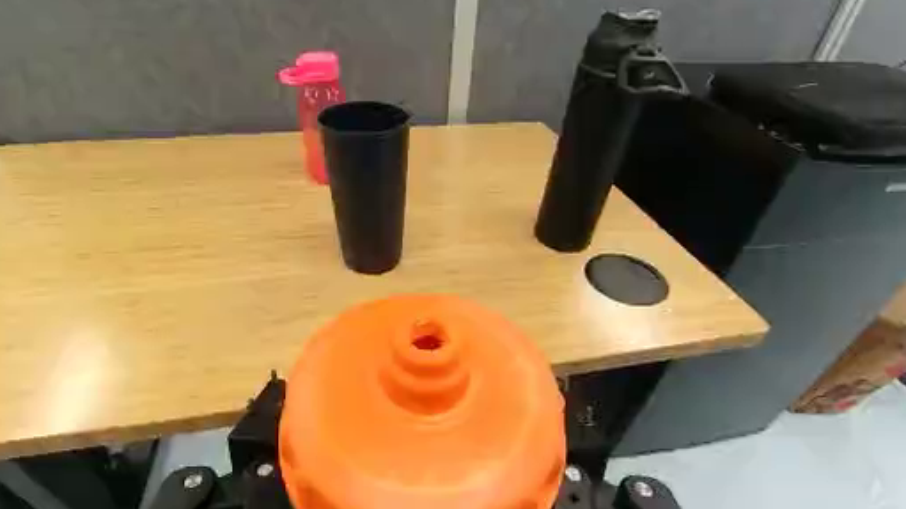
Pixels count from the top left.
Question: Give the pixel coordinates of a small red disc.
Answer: small red disc not visible

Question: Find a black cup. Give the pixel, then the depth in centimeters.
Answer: 366,183, 40.3 cm

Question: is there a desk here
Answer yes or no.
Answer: yes

